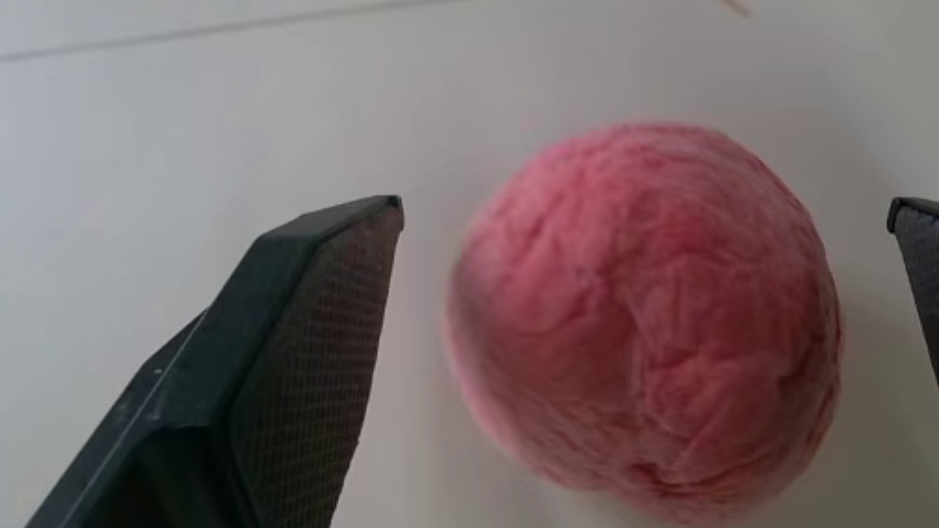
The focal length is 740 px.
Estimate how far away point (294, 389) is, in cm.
6.8
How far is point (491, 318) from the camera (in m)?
0.093
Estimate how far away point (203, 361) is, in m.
0.062
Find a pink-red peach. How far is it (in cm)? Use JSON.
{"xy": [646, 316], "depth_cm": 8.3}
